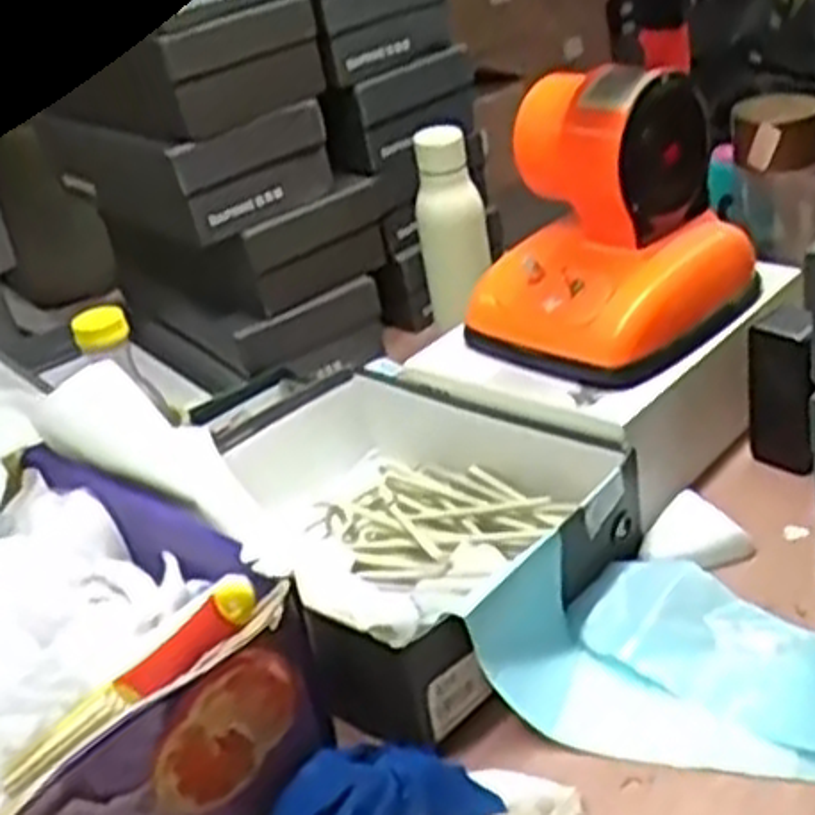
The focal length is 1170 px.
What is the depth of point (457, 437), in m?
0.84
